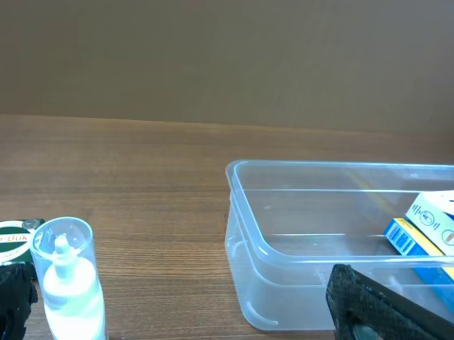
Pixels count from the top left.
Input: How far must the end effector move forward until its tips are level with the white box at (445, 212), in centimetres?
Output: 18.2 cm
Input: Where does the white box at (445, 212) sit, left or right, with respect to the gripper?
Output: Right
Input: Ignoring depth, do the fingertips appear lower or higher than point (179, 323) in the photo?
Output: Higher
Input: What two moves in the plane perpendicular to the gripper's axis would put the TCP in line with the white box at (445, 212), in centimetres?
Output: 26.1 cm right, 9.8 cm down
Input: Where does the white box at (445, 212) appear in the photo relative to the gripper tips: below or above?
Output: Above
